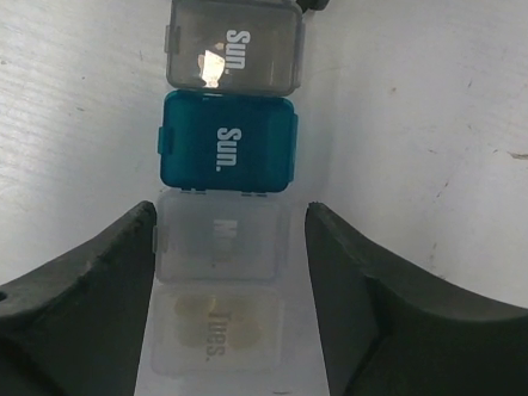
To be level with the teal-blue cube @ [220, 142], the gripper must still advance 0.3 inches.
